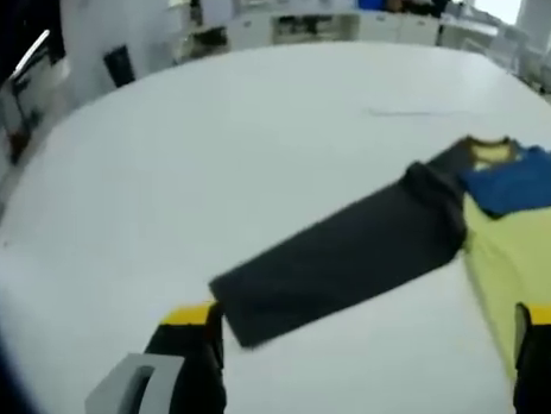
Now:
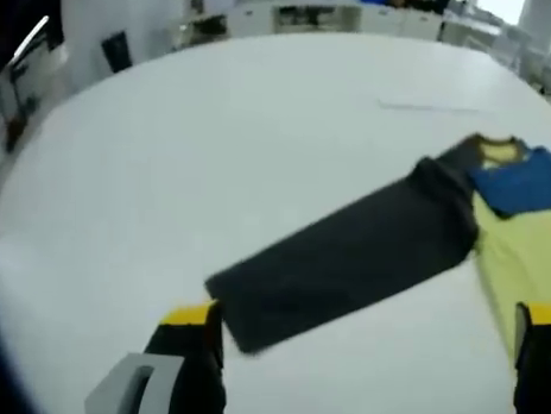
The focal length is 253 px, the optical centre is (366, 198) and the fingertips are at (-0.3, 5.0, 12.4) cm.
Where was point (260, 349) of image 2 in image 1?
[259, 343]
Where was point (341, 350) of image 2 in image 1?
[335, 345]
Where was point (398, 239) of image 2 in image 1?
[388, 241]
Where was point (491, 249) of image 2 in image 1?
[480, 249]
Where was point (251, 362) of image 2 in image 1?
[250, 357]
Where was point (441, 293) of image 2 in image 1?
[429, 292]
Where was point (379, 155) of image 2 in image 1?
[371, 161]
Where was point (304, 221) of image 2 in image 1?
[300, 226]
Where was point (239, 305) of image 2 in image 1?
[238, 304]
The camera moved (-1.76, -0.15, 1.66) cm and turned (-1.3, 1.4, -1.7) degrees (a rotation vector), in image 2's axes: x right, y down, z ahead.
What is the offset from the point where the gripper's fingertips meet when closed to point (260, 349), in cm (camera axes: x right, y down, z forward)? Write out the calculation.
Same point in image 1: (259, 343)
Lens distortion: large, but it has little effect on this depth
Without the rotation = (259, 343) rotated by (1.3, -1.4, 1.7) degrees = (249, 334)
Parallax in y = 334 - 349 = -15 px
Pixels from centre = 334 - 198 = 136 px
Depth = (focal length * move down - pixels from centre * move ahead) / parallax = (253 * (-0.15) - 136 * 1.66) / (-15) = (-37.95 - 225.76) / (-15) = -263.71 / (-15) = 17.6 cm
Right of the camera: about -9.1 cm
Down from the camera: about 13.0 cm
From the fingertips = (right, down, depth) - fingertips = (-9.1, 13.0, 17.6) - (-0.3, 5.0, 12.4) = (-8.8, 8.0, 5.2) cm
Would the fingertips close on that exact spot? no
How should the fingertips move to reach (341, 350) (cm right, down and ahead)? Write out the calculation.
Same point in image 1: (335, 345)
Lens distortion: too large to triangulate
Depth by eye: about 19.0 cm
Right of the camera: about -2.2 cm
Down from the camera: about 13.1 cm
From the fingertips = (right, down, depth) - fingertips = (-2.2, 13.1, 19.0) - (-0.3, 5.0, 12.4) = (-1.9, 8.1, 6.6) cm
Would the fingertips close on that exact spot? no
